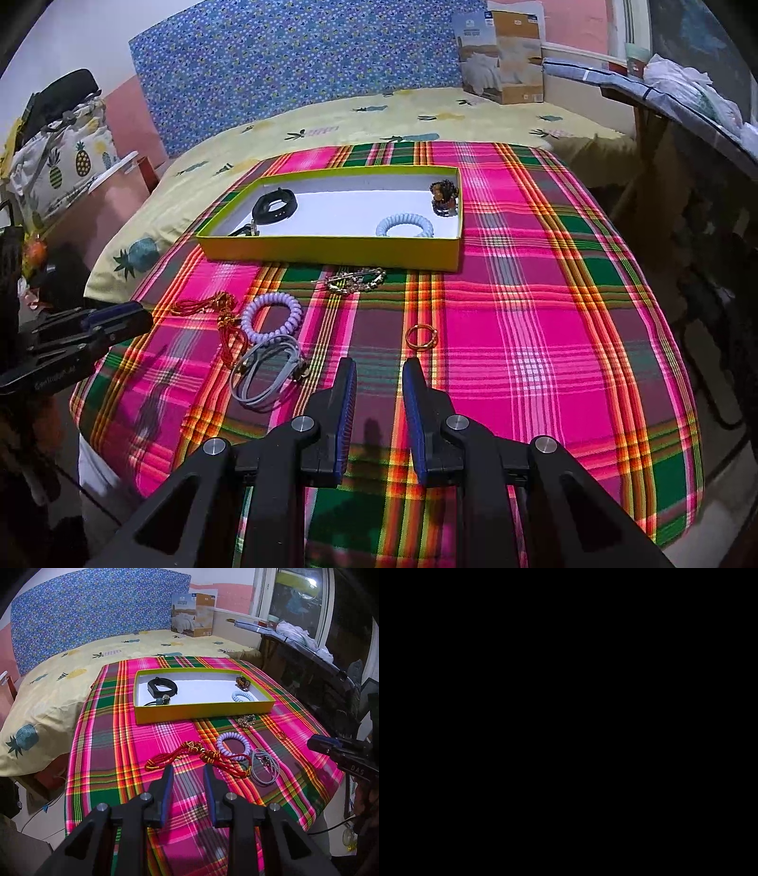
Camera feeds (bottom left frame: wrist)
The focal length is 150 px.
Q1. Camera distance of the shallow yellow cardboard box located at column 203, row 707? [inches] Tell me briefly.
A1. About 8.9in from the camera.

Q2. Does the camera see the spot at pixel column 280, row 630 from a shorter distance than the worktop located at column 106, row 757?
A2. nope

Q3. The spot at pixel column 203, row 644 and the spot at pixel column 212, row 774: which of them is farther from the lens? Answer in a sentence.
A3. It would be the spot at pixel column 203, row 644.

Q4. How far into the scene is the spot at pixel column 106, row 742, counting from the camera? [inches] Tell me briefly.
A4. Roughly 7.4in from the viewpoint.

